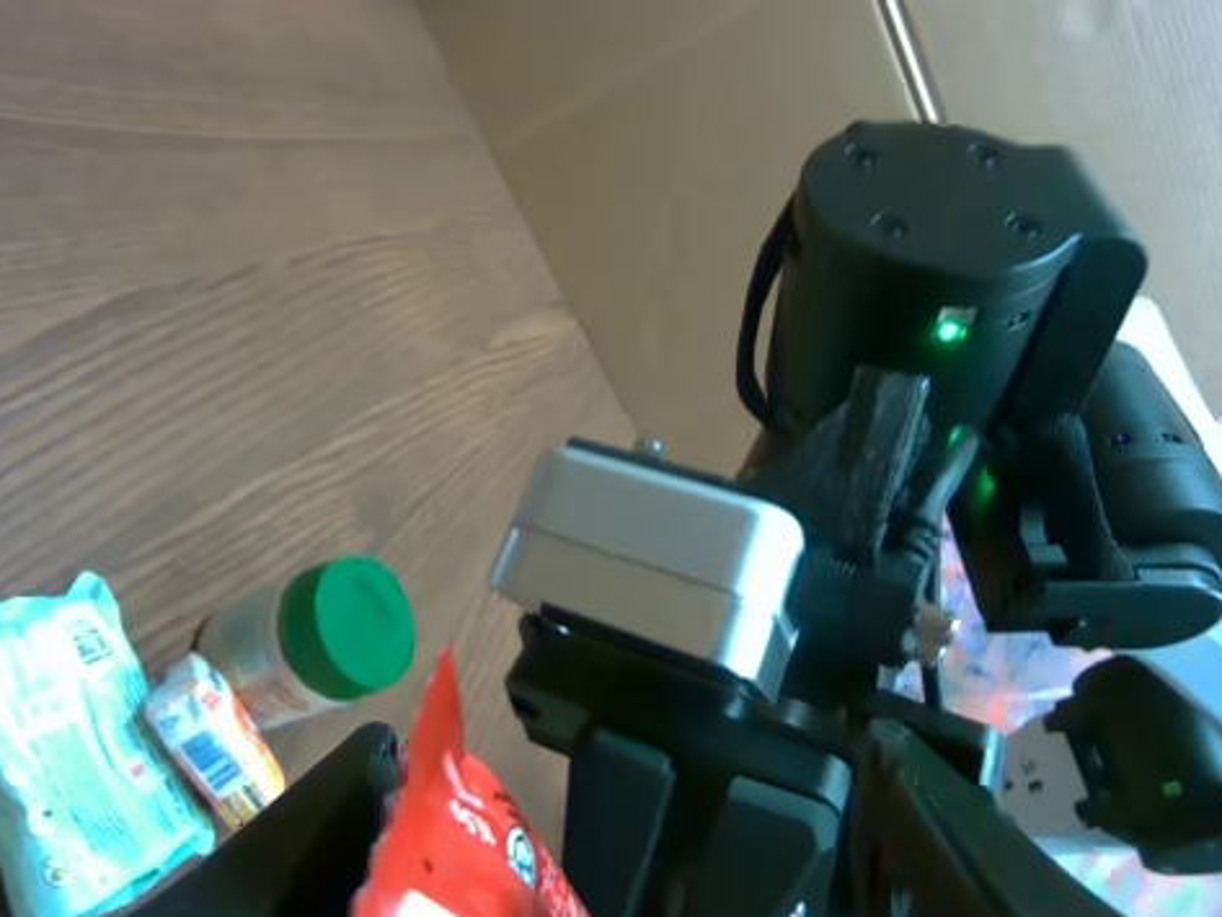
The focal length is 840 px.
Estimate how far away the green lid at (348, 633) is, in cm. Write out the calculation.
True size ≈ 6.1 cm
Opposite edges: (330, 565), (365, 694)
Size in the image = √((365 − 330)² + (694 − 565)²) = 134 px
Depth = focal length × true size / size in the image = 840 × 6.1 / 134 = 38.2 cm
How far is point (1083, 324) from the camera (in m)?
0.181
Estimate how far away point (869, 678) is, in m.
0.165
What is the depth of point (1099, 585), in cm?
20.7
